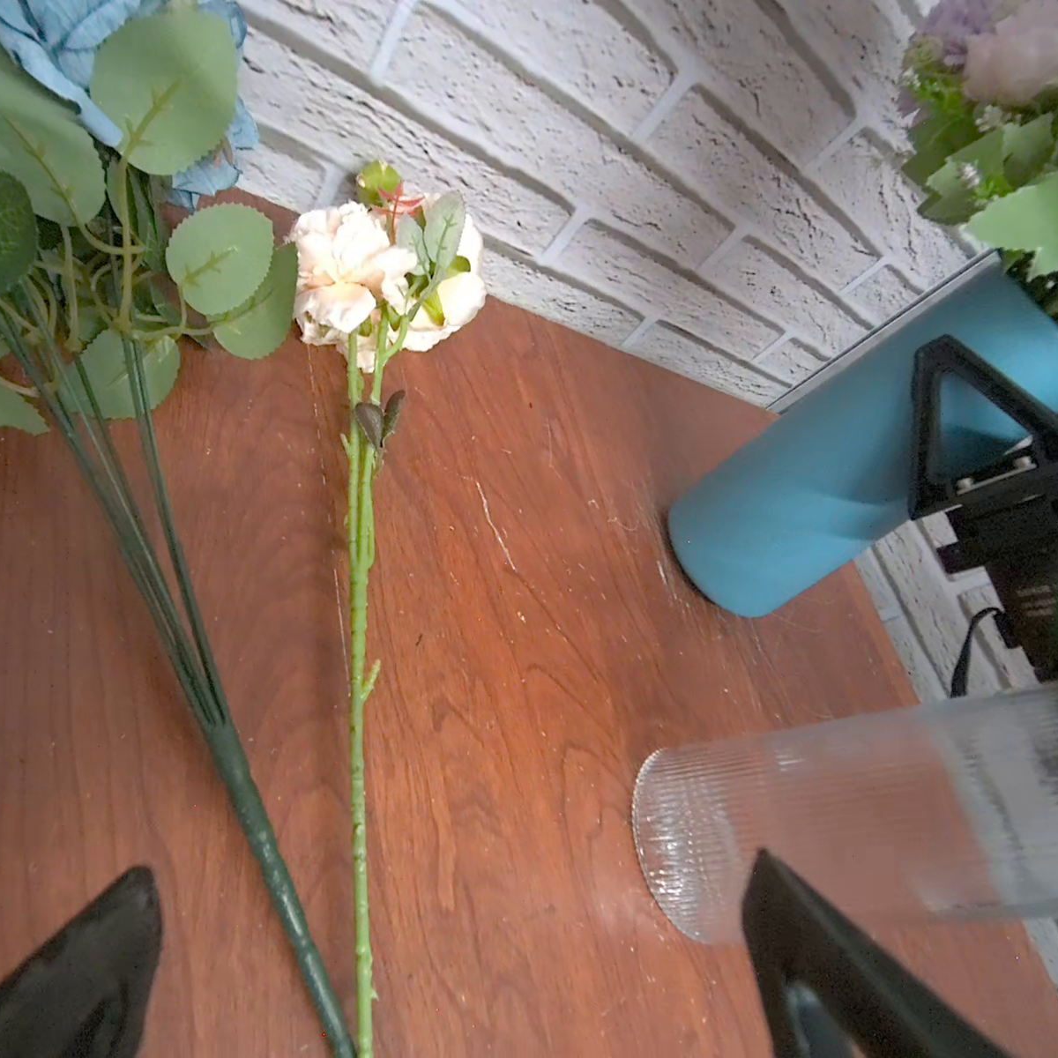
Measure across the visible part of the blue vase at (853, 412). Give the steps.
Real size ≈ 8.4 cm
Opposite edges: (824, 370), (908, 488)
Size in pixels = sqrt((908 - 824)^2 + (488 - 370)^2) = 145 px
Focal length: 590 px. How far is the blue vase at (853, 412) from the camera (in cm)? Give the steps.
Depth = focal length * real size / size in pixels = 590 * 8.4 / 145 = 34.2 cm
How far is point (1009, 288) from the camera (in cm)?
27.8
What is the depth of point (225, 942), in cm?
18.3
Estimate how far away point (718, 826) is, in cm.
26.5
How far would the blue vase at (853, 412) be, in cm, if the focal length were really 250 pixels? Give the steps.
Depth = focal length * real size / size in pixels = 250 * 8.4 / 145 = 14.5 cm
